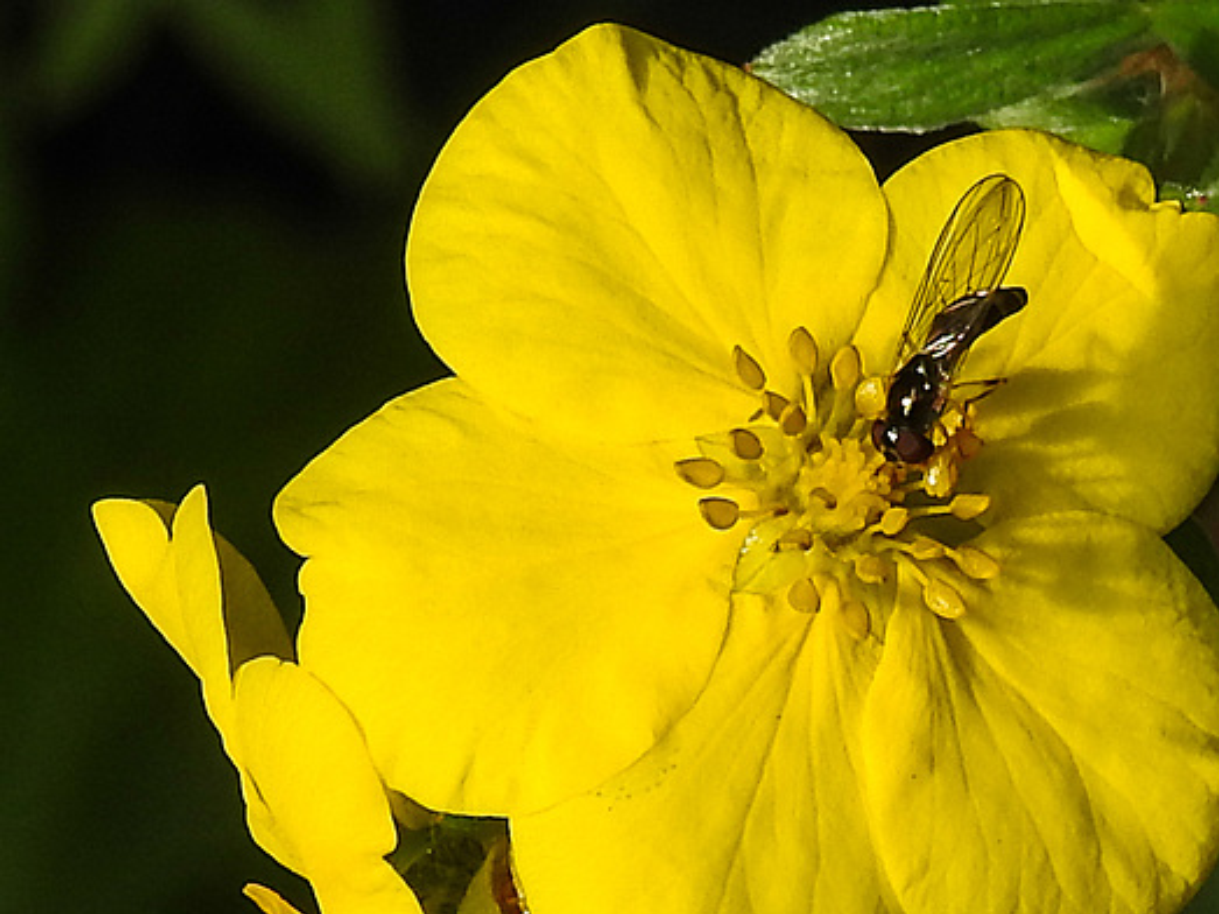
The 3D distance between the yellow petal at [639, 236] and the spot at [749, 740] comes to 1.5 cm.
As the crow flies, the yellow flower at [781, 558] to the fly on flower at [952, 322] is 0.9 cm.
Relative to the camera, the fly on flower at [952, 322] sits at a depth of 9.2 cm.
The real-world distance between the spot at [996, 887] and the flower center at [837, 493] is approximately 1.2 cm.
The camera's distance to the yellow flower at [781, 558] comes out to 9.7 cm.
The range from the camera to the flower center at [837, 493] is 9.7 cm.
